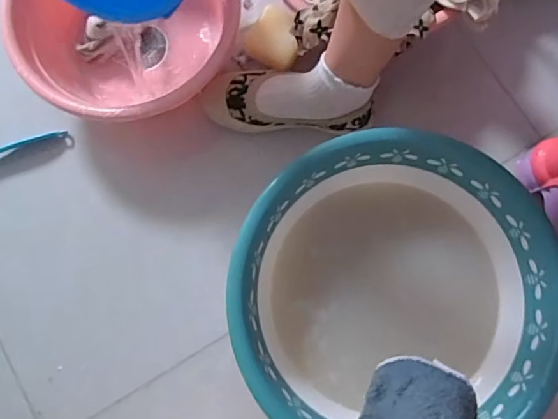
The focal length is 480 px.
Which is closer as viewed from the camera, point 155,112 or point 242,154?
point 155,112

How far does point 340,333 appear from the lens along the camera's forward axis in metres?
0.595

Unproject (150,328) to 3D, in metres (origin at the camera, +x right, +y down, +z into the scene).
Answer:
(-0.176, 0.163, 0.661)

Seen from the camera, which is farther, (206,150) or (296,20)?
(206,150)

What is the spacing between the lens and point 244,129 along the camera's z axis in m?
0.673

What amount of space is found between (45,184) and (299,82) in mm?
389

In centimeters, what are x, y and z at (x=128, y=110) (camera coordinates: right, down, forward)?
(-18.6, -12.3, 58.9)

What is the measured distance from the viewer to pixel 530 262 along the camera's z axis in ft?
1.790

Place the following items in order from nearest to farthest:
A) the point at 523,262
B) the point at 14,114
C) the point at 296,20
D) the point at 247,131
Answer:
the point at 523,262, the point at 296,20, the point at 247,131, the point at 14,114

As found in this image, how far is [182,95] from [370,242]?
0.306m

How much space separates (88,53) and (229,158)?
0.825 feet

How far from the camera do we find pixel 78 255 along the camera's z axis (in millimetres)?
678

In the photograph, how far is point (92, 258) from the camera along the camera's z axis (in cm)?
68.0

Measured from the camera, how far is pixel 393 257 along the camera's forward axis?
62.3 centimetres

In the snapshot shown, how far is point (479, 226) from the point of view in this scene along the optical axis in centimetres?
63.6

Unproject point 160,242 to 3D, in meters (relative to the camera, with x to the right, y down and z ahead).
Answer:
(-0.170, 0.047, 0.688)

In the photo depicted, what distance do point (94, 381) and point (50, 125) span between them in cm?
39.9

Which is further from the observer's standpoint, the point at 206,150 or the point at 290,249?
the point at 206,150

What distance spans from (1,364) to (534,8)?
2.943 ft

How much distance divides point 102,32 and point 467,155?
0.514 meters

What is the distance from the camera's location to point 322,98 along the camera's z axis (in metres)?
0.609

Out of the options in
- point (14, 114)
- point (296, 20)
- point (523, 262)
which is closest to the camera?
point (523, 262)

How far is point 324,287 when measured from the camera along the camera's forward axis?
605 mm
